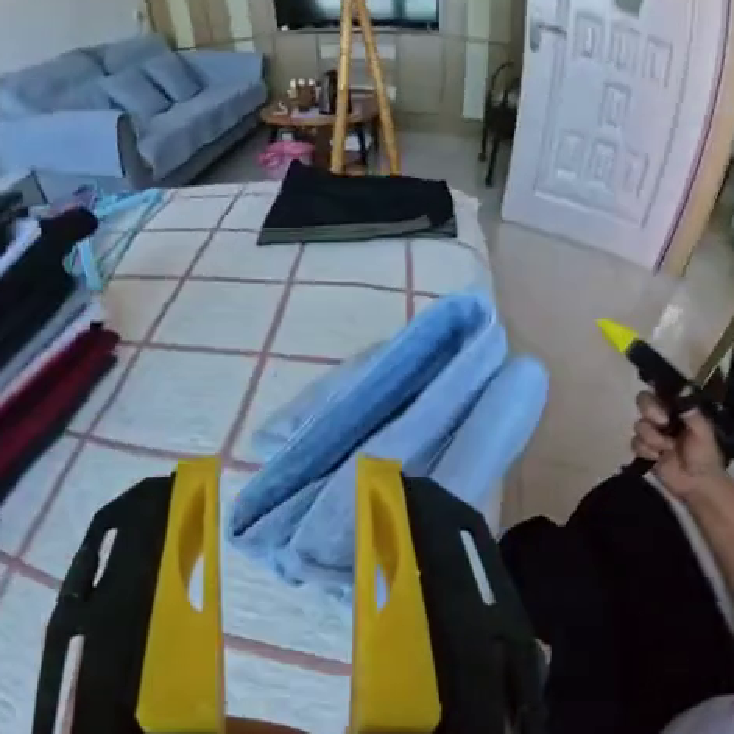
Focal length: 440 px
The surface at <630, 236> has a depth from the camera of 99.6 in.
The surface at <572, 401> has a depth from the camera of 64.6 in.
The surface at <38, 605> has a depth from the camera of 13.9 in.
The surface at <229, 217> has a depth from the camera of 41.5 in.
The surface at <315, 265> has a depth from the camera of 34.3 in.
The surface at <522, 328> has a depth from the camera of 76.1 in.
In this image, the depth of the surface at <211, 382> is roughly 24.8 in.
